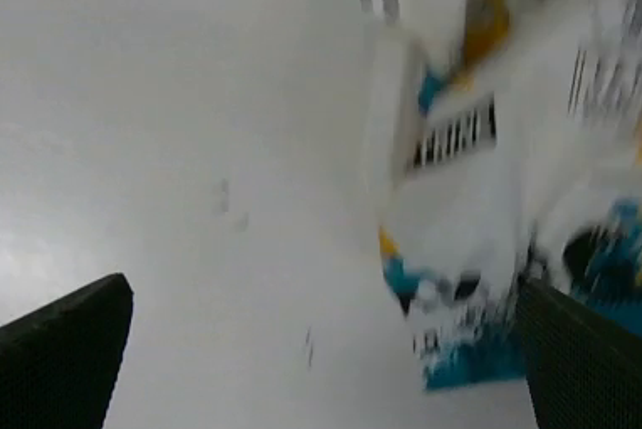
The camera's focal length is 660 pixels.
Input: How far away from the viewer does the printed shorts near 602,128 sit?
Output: 24.2 centimeters
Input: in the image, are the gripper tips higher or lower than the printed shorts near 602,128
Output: lower
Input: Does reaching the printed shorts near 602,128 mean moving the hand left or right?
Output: right
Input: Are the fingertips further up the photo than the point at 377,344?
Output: yes
